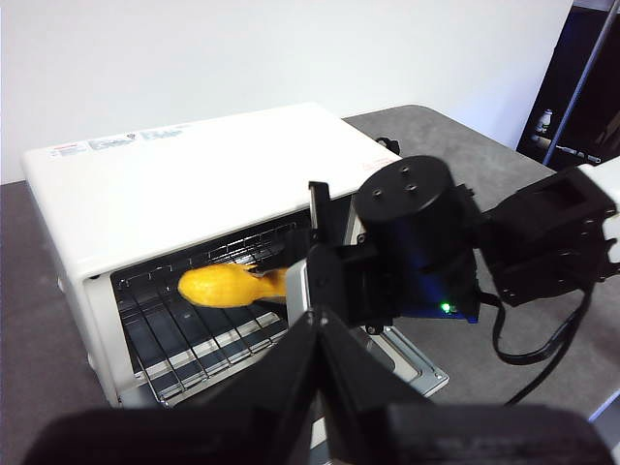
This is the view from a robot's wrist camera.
Is the separation between the oven and the tool tip below 50 cm?
Answer:
Yes.
Please estimate the fingertips' distance from the corn. (in cm)
Answer:
26.4
